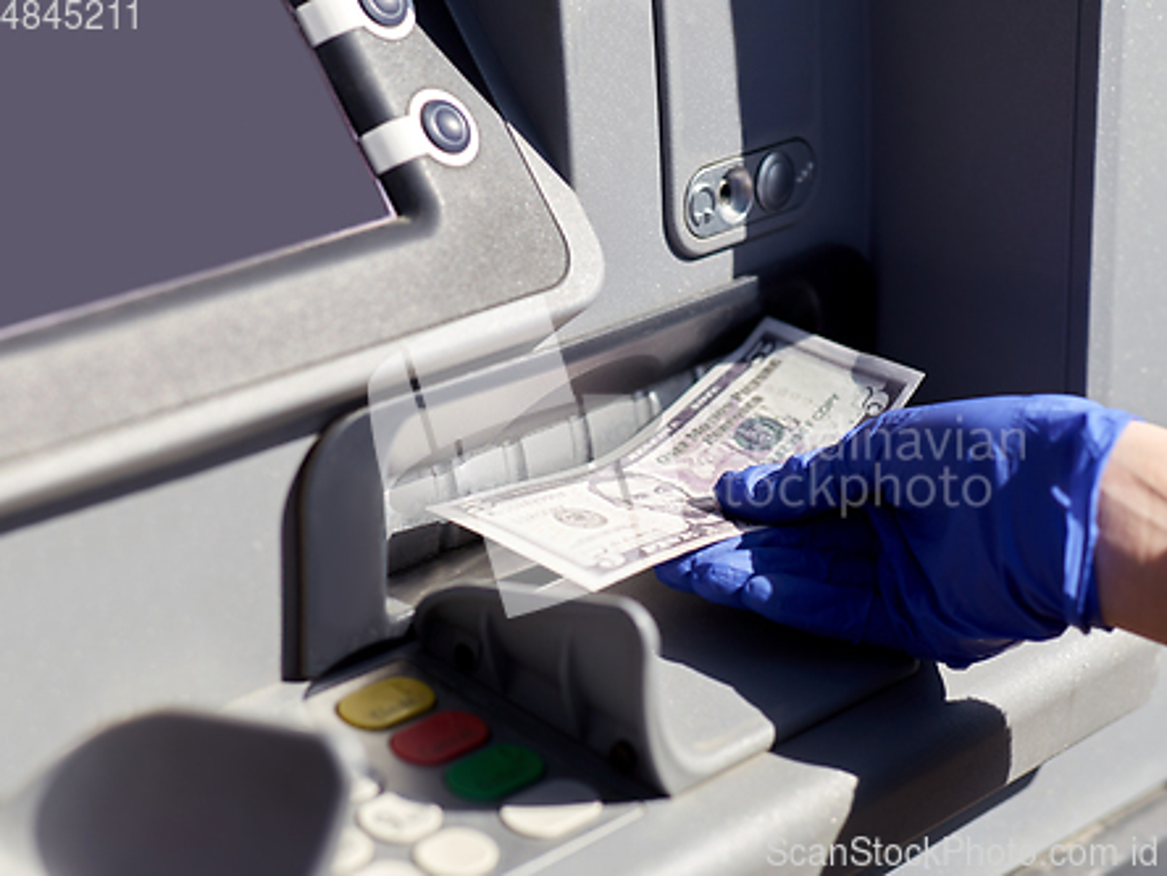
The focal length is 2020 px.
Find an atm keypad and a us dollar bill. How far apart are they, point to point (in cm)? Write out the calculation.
Atm keypad: at (456, 782), depth ≈ 59.0 cm
Us dollar bill: at (689, 461), depth ≈ 73.1 cm
Offset across the image ≈ 11.6 cm
Depth offset = 73.1 − 59.0 = 14.1 cm
Total distance = √(offset across the image² + depth offset²) = √(11.6² + 14.1²) = 18.3 cm
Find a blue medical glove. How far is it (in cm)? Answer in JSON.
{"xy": [926, 527], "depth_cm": 66.2}
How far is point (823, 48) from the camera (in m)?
0.760
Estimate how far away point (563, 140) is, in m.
0.690
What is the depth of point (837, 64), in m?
0.767
